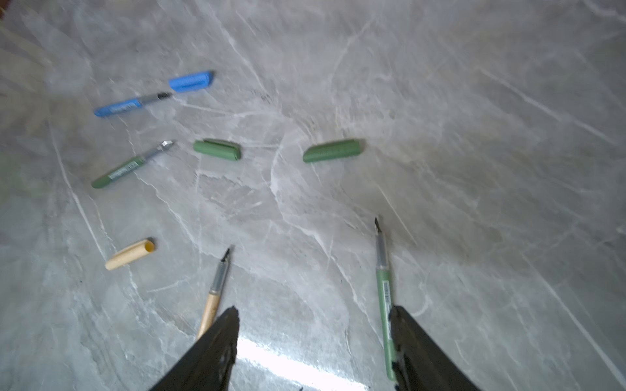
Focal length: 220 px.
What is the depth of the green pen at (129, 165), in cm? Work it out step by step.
Real span: about 12.5 cm
Edges: (92, 186), (173, 141)
Span in the image = sqrt((173 - 92)^2 + (186 - 141)^2) = 93 px
Depth = focal length * real span / span in the image = 220 * 12.5 / 93 = 29.6 cm
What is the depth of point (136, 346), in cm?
23.9
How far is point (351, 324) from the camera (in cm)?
19.8
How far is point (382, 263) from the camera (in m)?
0.194
